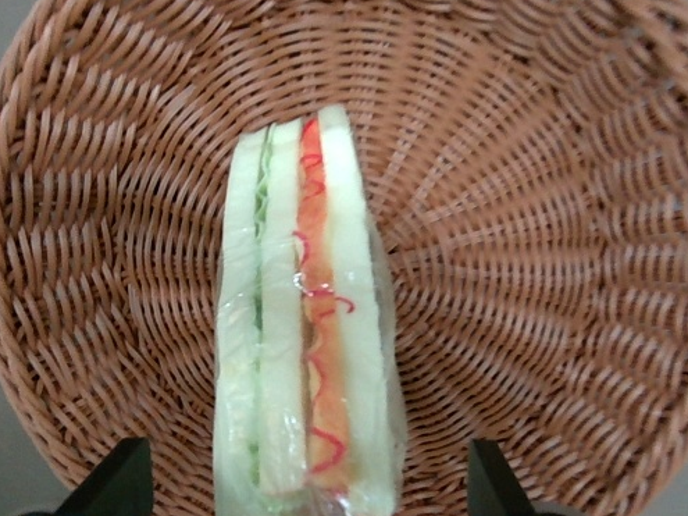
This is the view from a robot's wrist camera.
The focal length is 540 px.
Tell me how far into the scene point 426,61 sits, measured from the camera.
22.3 cm
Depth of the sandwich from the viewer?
15.9 cm
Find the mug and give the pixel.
not in frame
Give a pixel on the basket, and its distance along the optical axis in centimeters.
573,255, 23.2 cm
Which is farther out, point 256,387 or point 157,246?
point 157,246
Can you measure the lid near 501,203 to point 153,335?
no lid in this image
